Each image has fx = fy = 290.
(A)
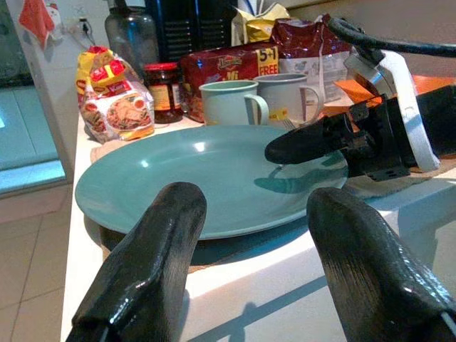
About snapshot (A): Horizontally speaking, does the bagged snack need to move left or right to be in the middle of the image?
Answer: right
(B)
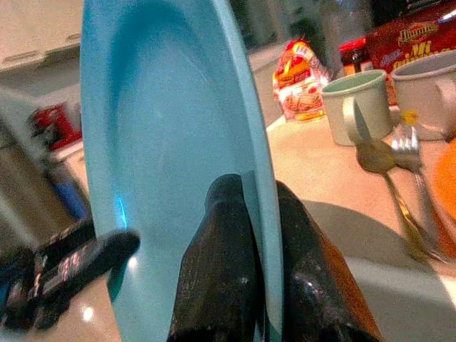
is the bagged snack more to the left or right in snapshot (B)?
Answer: right
